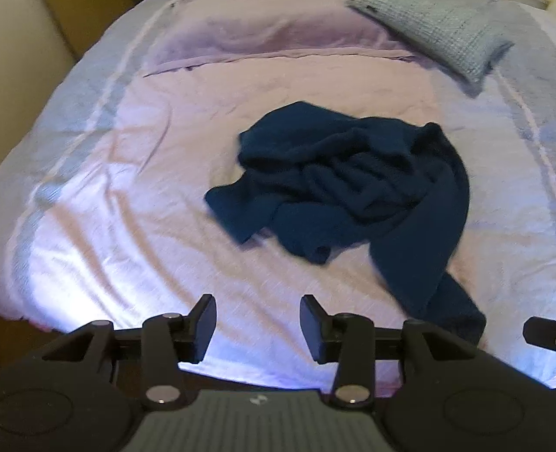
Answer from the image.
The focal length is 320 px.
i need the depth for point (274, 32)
Looks like 74.8 cm.
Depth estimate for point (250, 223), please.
Estimated at 51.2 cm.
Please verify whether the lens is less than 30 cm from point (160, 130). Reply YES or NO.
NO.
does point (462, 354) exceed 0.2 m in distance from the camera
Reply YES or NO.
NO.
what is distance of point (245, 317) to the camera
Around 44.4 cm.
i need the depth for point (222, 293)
Estimated at 46.3 cm.
